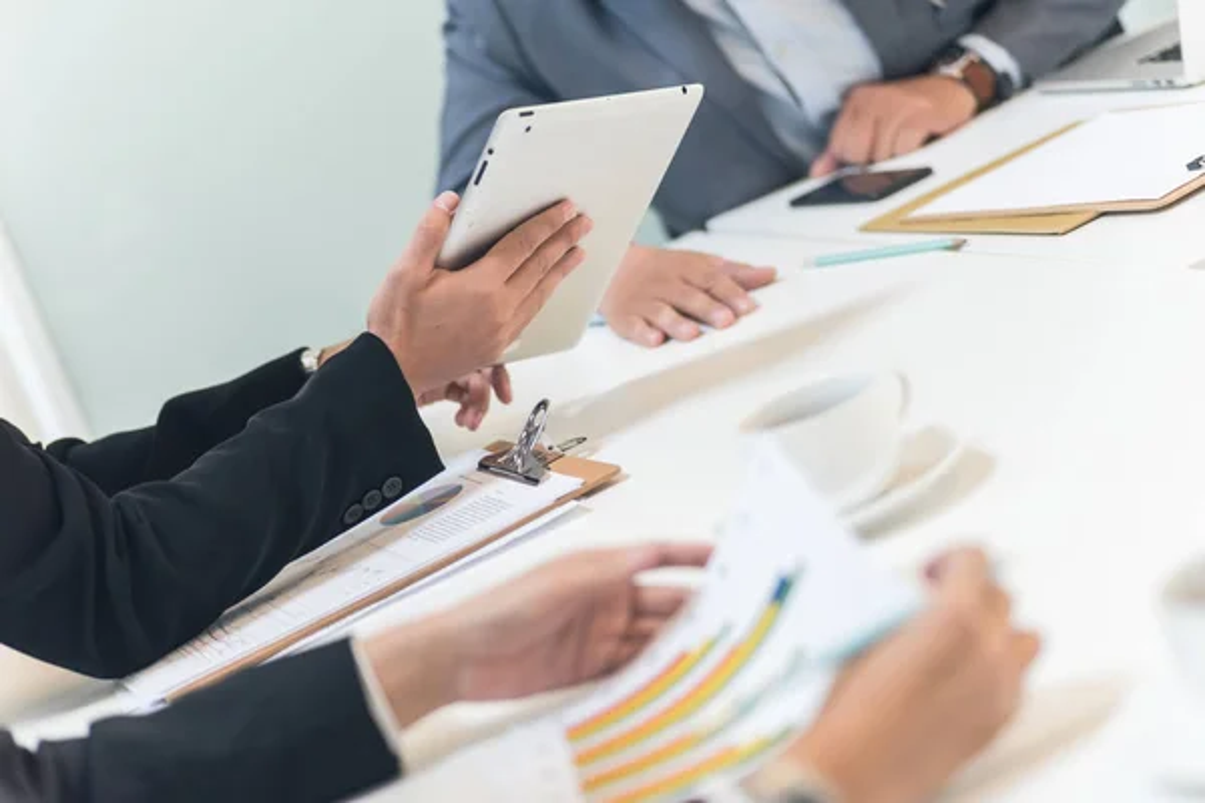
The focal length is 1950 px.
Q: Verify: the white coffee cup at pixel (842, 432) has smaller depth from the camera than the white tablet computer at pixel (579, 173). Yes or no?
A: yes
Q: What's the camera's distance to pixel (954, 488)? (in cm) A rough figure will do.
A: 111 cm
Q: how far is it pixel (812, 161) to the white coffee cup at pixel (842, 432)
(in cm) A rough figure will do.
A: 92 cm
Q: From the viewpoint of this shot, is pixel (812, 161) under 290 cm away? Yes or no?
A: yes
